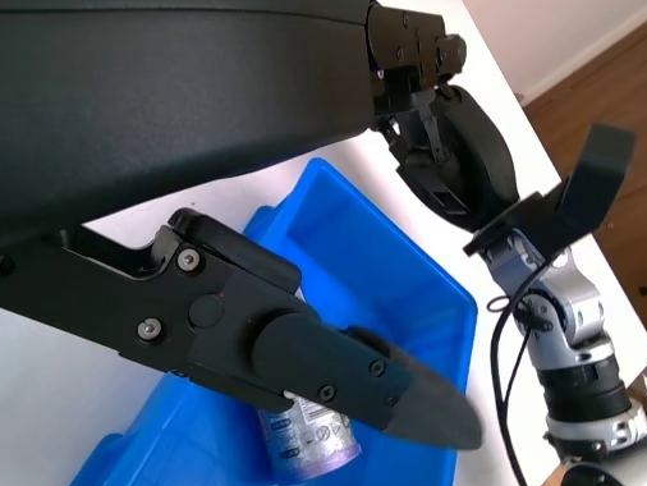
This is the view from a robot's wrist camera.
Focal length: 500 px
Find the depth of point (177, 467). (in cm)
24.5
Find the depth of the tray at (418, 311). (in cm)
36.1
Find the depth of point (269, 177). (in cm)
36.5
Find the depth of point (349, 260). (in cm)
34.3
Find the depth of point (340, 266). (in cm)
34.9
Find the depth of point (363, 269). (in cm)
34.6
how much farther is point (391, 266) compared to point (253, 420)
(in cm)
6.3
